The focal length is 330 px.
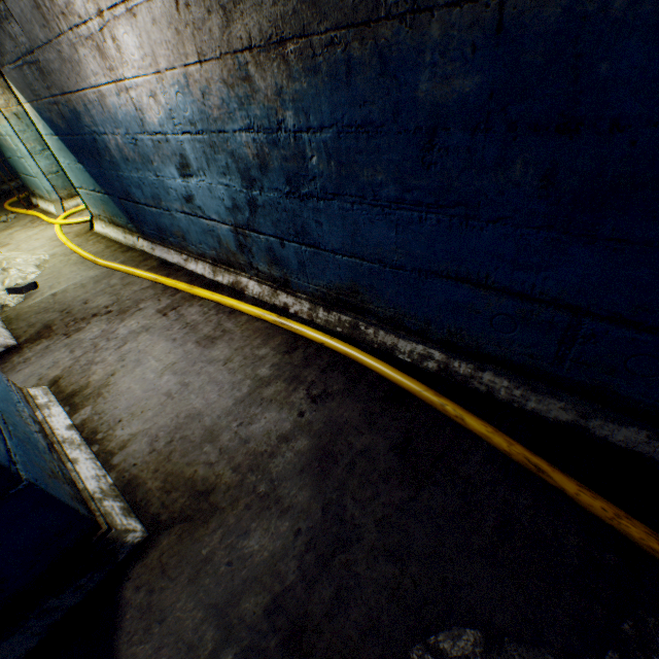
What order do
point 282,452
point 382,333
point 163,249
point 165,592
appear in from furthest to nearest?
point 163,249, point 382,333, point 282,452, point 165,592

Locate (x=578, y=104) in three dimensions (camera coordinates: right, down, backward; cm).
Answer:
(72, -66, -96)

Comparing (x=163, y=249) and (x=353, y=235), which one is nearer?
(x=353, y=235)

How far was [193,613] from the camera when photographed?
1279 millimetres

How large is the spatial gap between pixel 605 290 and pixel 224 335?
2282mm

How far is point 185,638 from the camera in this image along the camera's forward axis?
1.22 metres

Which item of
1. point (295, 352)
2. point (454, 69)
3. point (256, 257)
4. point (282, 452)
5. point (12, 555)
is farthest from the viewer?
point (256, 257)

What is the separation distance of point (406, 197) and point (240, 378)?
149 centimetres

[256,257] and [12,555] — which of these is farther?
[256,257]

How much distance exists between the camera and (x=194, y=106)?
2.03 meters

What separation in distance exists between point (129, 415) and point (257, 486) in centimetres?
107

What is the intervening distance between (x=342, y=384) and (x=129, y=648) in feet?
4.66

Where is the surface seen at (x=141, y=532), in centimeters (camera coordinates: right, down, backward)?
(-85, 91, -148)

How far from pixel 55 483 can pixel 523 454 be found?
2.00 meters

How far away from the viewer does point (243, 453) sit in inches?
69.5

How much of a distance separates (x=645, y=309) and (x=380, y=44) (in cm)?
133

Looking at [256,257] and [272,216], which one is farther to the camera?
[256,257]

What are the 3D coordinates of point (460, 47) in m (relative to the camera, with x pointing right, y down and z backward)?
(0.42, -0.90, -1.05)

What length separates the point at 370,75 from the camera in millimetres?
1275

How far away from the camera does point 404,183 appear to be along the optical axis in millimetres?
1451

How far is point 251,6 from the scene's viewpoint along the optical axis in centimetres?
142

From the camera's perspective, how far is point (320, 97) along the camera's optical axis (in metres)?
1.46

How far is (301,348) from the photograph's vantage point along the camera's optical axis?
231 cm
